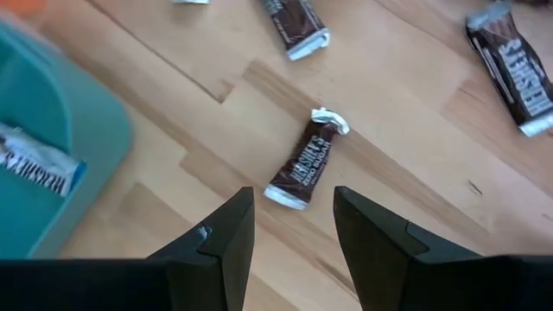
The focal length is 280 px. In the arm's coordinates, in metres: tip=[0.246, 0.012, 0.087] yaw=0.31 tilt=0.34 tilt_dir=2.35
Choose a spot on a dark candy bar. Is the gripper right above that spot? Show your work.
Dark candy bar: at (290, 188)
Spot straight below the gripper: (310, 173)
Error right in the image ≈ -0.014 m
Error up in the image ≈ -0.011 m
Image right, in the arm's axes = (cos(yaw), sin(yaw)) = (cos(0.31), sin(0.31)) = (0.952, 0.305)
Image up, in the arm's axes = (-sin(yaw), cos(yaw)) = (-0.305, 0.952)
Move = error right * image right + error up * image up = -0.014 * (0.952, 0.305) + (-0.011) * (-0.305, 0.952) = (-0.010, -0.015) m
Target = tip + move = (0.246, 0.012) + (-0.010, -0.015) = (0.236, -0.003) m
Length of the move = sqrt((-0.010)^2 + (-0.015)^2) = 0.018 m
Lined up (within 0.02 m)? 0.018 < 0.02, so yes
